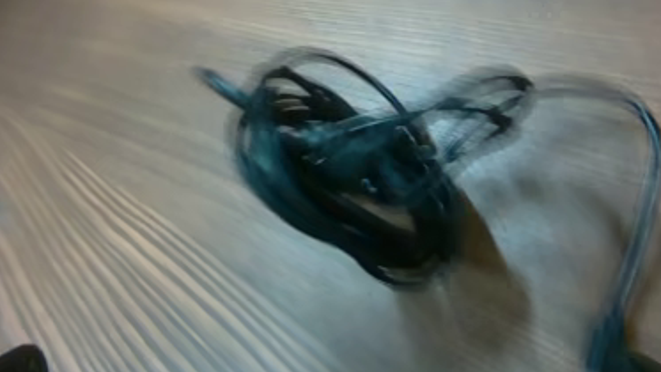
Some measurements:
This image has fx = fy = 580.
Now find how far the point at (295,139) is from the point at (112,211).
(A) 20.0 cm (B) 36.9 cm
(A)

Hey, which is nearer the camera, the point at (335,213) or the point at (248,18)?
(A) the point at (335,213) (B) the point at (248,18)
(A)

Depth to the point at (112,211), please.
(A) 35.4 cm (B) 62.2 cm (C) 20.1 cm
(A)

